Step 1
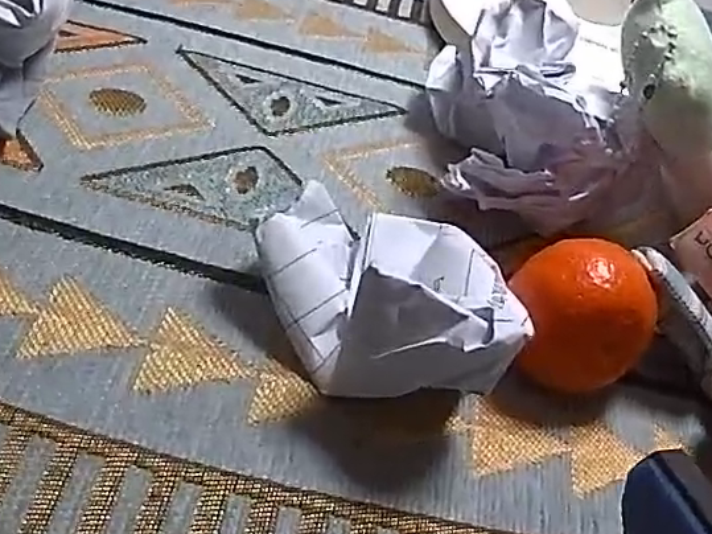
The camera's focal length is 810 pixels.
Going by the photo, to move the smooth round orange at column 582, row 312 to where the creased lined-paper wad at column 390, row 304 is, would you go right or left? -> left
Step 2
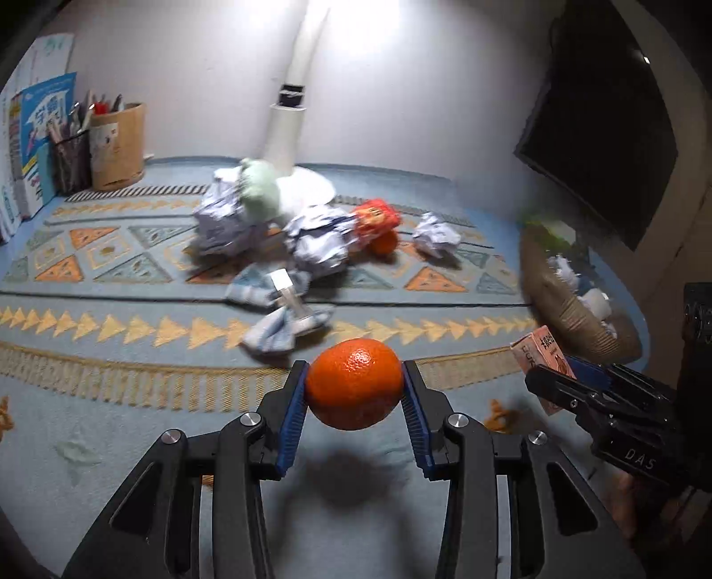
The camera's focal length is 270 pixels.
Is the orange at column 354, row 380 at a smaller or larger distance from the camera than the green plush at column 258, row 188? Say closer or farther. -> closer
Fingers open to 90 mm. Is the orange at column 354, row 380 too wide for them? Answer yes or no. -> no
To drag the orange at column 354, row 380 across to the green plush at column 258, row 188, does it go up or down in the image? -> up
